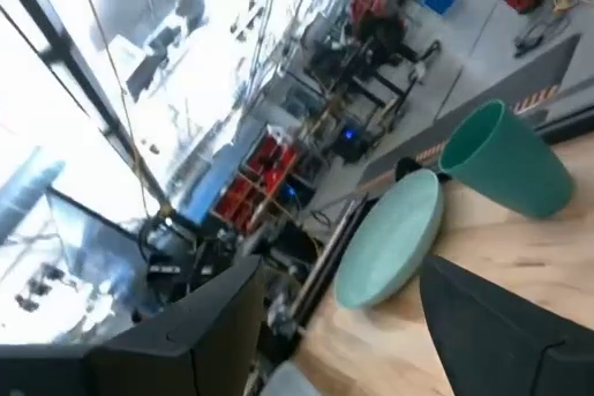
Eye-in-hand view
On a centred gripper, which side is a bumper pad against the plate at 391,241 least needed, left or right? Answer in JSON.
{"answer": "left"}

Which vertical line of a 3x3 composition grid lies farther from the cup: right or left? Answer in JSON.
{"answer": "left"}

